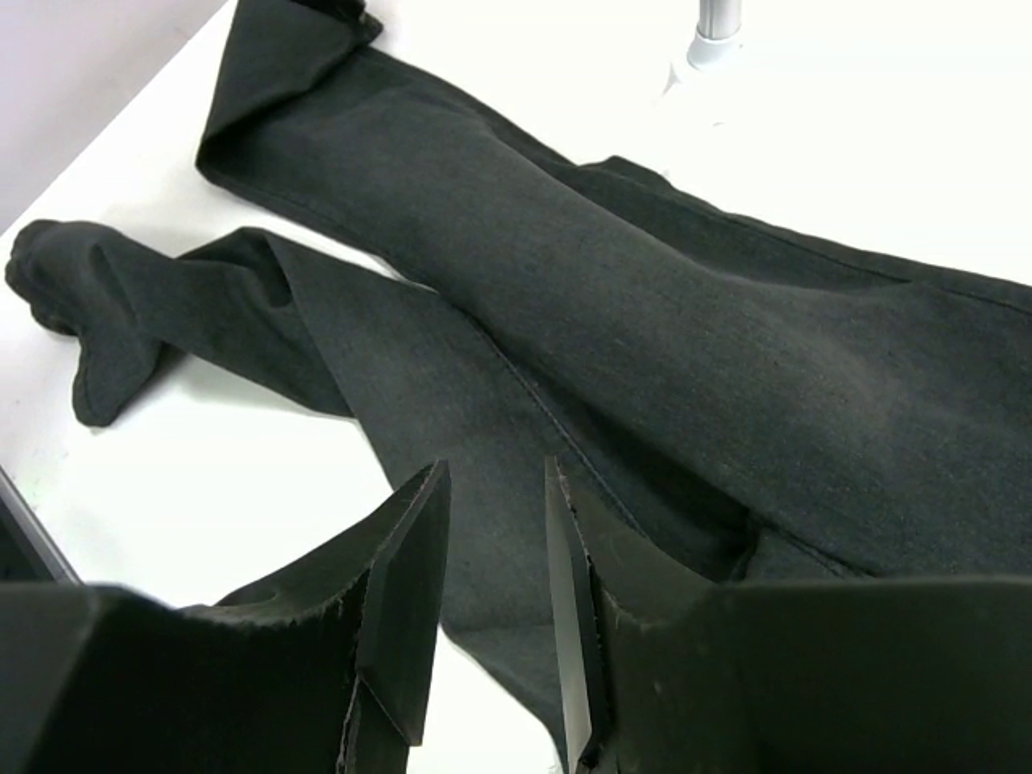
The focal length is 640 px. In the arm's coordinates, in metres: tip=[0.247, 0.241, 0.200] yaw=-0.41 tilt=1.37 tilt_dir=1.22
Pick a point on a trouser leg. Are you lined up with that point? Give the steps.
Trouser leg: pixel (645, 291)
Where the gripper would land if lowered vertically: (616, 599)
Offset right in the image ≈ 0.034 m
Offset up in the image ≈ 0.118 m
Image right, in the arm's axes = (cos(yaw), sin(yaw)) = (cos(-0.41), sin(-0.41)) = (0.917, -0.399)
Image up, in the arm's axes = (-sin(yaw), cos(yaw)) = (0.399, 0.917)
Move = offset right * image right + offset up * image up = 0.034 * (0.917, -0.399) + 0.118 * (0.399, 0.917) = (0.078, 0.095) m
New position = tip + move = (0.247, 0.241) + (0.078, 0.095) = (0.325, 0.336) m
Distance to move = sqrt(0.078^2 + 0.095^2) = 0.123 m
Lined up (within 0.02 m)? 0.123 >= 0.02, so no
